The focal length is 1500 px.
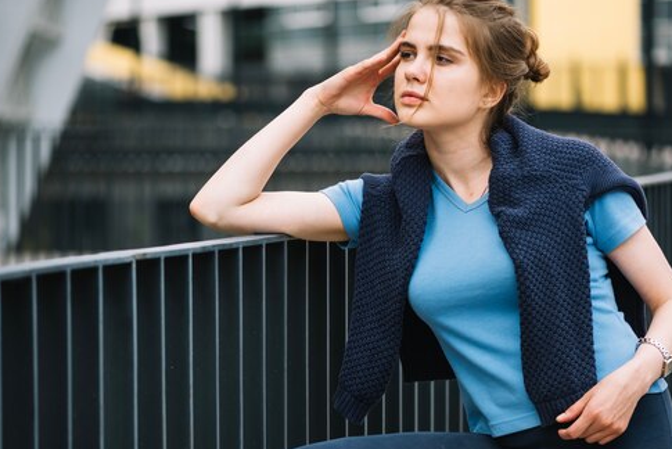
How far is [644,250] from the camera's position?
10.3ft

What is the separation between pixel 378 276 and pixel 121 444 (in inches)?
25.6

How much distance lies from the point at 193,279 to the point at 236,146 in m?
18.1

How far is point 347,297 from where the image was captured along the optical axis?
3.82 metres

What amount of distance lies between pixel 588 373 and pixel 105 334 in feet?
3.19

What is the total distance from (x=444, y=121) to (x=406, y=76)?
4.9 inches

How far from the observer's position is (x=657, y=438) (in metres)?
3.06

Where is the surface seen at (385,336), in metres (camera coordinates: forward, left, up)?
(3.21, -0.11, -0.24)

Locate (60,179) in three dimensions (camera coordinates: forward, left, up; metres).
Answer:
(17.99, 3.29, 0.54)

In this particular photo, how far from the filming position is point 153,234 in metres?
17.9

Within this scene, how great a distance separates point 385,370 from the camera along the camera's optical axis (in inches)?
126

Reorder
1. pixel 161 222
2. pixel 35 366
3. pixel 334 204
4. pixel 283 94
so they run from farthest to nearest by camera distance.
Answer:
1. pixel 283 94
2. pixel 161 222
3. pixel 334 204
4. pixel 35 366

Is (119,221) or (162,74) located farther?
(162,74)

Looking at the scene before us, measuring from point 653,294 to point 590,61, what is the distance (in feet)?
94.5

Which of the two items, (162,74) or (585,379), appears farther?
(162,74)

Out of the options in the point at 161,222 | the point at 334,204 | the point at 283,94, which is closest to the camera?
the point at 334,204

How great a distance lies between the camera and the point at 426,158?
3338 millimetres

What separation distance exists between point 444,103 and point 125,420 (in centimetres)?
94

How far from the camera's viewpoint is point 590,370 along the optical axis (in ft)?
9.93

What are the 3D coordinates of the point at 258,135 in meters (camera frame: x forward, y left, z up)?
(3.58, 0.18, 0.21)

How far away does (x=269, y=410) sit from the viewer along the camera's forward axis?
3567mm

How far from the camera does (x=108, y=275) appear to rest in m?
3.01

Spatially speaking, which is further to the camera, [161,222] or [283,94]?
[283,94]
